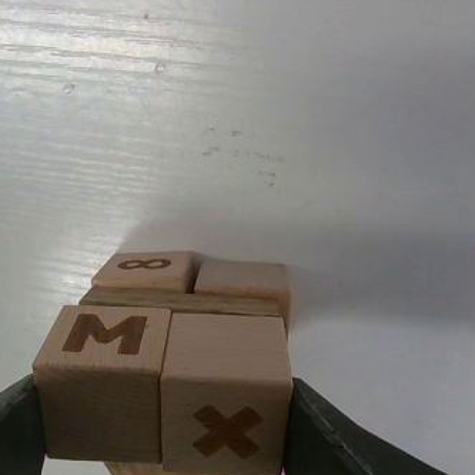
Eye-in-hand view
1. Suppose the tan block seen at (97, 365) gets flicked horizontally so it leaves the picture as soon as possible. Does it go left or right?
Left
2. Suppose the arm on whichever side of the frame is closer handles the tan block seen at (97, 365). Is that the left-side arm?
Yes
